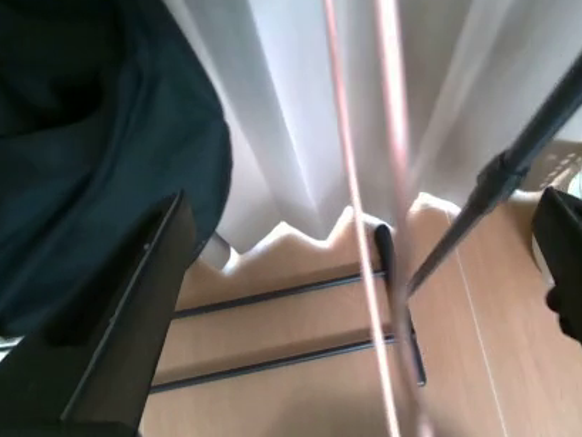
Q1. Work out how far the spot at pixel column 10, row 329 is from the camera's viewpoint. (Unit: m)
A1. 0.352 meters

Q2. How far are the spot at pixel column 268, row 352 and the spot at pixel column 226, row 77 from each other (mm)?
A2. 774 millimeters

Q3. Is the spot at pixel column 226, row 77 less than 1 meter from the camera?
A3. yes

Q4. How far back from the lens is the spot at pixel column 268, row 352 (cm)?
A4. 112.3 centimeters

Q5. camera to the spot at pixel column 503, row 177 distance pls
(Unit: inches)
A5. 14.1 inches

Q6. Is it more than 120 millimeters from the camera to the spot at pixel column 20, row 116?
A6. yes

